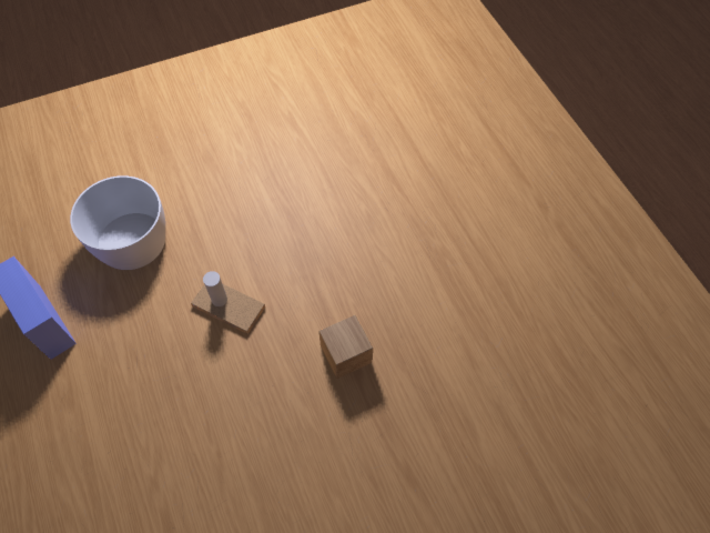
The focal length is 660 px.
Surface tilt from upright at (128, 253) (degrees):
4
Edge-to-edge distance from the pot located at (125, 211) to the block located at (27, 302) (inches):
2.6
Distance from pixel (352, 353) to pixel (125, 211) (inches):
14.2
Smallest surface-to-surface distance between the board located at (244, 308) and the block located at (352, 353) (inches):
3.3
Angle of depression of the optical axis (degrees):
61
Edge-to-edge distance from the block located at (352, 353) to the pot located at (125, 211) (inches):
9.0
